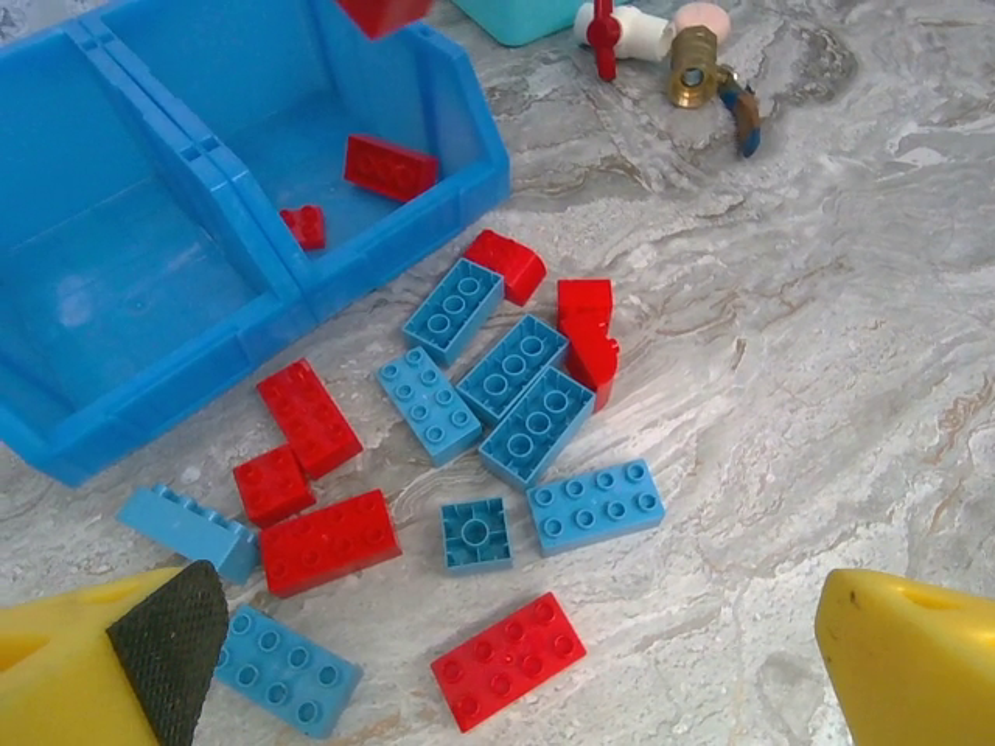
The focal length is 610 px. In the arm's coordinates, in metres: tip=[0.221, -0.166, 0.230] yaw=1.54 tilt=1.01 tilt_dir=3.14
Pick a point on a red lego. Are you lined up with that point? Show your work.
Red lego: pixel (509, 659)
Spot straight below the gripper: (538, 706)
Error right in the picture ~ -0.012 m
Error up in the picture ~ 0.018 m
Picture right, in the arm's axes = (cos(yaw), sin(yaw)) = (cos(1.54), sin(1.54)) = (0.031, 1.000)
Picture up, in the arm's axes = (-sin(yaw), cos(yaw)) = (-1.000, 0.031)
Move = error right * picture right + error up * picture up = -0.012 * (0.031, 1.000) + 0.018 * (-1.000, 0.031) = (-0.018, -0.011) m
New position = tip + move = (0.221, -0.166) + (-0.018, -0.011) = (0.203, -0.177) m
Length of the move = sqrt((-0.018)**2 + (-0.011)**2) = 0.021 m
Lined up (within 0.02 m)? 0.021 >= 0.02, so no
